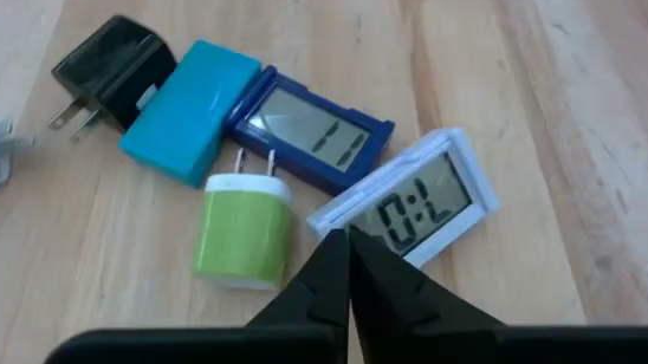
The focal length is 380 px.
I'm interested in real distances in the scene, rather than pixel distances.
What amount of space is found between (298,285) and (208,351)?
37mm

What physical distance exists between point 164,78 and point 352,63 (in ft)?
0.295

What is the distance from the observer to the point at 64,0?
21.3 centimetres

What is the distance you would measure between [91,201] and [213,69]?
0.079 meters

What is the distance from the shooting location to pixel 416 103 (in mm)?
181

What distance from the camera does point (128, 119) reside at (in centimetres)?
16.1

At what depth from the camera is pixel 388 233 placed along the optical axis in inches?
5.36

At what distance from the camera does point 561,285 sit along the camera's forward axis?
146mm

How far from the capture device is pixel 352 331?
13.6 cm

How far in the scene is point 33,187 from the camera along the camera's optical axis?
0.538 ft

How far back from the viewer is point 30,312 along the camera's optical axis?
0.142 m

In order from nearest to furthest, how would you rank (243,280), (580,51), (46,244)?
(243,280) → (46,244) → (580,51)

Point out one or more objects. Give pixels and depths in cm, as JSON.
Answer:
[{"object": "white clock", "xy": [413, 206], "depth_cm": 13.8}, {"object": "green charger", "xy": [243, 231], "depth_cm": 12.5}, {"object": "black charger", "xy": [111, 65], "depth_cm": 15.3}, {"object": "teal block", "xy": [189, 112], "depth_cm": 16.0}, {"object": "dark blue clock", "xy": [306, 136], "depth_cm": 15.8}]

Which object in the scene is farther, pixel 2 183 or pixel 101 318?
pixel 2 183

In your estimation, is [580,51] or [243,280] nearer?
[243,280]

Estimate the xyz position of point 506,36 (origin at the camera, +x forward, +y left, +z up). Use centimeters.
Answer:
(19.8, -9.4, 7.5)

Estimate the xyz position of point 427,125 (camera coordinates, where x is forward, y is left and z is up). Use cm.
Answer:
(17.6, -4.7, 2.6)

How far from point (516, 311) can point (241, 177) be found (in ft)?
0.362
